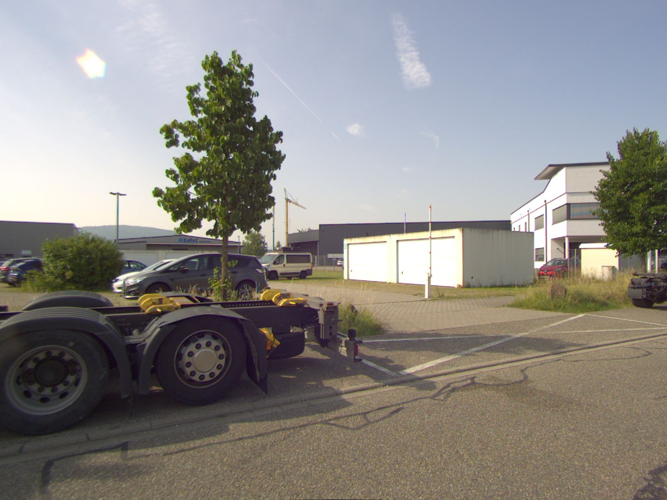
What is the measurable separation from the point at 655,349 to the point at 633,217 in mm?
10409

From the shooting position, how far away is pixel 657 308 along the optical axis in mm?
12128

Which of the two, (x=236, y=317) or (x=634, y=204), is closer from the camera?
(x=236, y=317)

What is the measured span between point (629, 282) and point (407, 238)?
43.0ft

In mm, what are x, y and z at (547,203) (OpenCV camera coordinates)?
(24049, -5008, 45630)

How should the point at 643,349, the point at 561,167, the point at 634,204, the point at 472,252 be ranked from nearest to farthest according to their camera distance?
the point at 643,349, the point at 634,204, the point at 472,252, the point at 561,167

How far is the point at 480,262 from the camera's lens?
2204 centimetres

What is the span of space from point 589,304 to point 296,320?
1080cm

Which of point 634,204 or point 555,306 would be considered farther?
point 634,204

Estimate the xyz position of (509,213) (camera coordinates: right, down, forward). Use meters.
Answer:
(30.18, -6.01, 69.53)

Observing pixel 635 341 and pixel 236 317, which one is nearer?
pixel 236 317

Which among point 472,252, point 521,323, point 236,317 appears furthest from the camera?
point 472,252

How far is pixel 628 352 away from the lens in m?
6.90

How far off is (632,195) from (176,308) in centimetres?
1669

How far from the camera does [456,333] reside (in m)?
8.27

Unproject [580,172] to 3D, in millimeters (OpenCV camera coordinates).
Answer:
(23986, -7211, 39260)

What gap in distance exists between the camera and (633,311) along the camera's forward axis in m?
11.6

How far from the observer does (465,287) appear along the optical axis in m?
19.1

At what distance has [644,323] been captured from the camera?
383 inches

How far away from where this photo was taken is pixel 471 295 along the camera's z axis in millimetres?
15331

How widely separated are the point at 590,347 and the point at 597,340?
778 mm

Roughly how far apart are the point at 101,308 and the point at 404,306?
8458 millimetres

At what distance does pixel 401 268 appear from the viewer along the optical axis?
1009 inches
